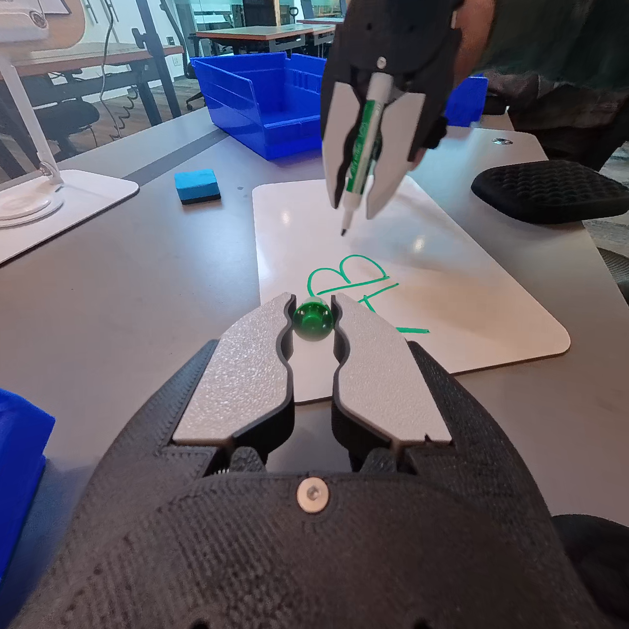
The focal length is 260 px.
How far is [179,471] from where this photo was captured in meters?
0.06

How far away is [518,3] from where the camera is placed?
194mm

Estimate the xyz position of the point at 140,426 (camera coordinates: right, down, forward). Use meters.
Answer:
(-0.043, 0.028, 0.066)

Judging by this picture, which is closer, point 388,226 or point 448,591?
point 448,591

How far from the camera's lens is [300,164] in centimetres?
42.7

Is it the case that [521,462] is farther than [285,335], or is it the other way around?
[285,335]

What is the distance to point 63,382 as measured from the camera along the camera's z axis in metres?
0.18

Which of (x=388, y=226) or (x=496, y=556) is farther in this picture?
(x=388, y=226)

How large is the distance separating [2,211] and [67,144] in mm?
2351

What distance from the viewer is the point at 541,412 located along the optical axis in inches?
6.48

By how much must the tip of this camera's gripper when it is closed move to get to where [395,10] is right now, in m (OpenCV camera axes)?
(0.053, -0.188, 0.027)

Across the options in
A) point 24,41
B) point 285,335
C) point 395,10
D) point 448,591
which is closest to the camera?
point 448,591

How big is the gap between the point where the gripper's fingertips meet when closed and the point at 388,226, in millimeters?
204

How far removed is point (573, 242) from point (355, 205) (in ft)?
0.81

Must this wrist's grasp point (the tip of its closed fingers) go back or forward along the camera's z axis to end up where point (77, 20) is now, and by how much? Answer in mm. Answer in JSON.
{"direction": "forward", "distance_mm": 142}

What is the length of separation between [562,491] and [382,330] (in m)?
0.14

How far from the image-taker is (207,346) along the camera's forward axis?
0.09 meters

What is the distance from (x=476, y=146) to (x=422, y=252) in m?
0.37

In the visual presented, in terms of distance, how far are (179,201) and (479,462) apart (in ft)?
1.32

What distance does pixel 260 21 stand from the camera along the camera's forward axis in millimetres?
3793

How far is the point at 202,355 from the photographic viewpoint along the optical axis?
3.45 inches

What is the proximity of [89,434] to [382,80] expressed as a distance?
0.30 meters

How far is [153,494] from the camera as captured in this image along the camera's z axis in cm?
5.3

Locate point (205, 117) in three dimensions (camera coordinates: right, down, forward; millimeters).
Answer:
(-255, -459, 615)

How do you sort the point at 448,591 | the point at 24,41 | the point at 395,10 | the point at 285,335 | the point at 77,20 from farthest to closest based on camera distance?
the point at 77,20 → the point at 24,41 → the point at 395,10 → the point at 285,335 → the point at 448,591

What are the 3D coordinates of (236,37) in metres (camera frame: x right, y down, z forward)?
(-0.723, -2.576, 2.454)

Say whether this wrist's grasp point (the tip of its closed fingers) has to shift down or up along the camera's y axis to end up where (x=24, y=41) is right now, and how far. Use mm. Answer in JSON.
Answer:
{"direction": "up", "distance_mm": 252}
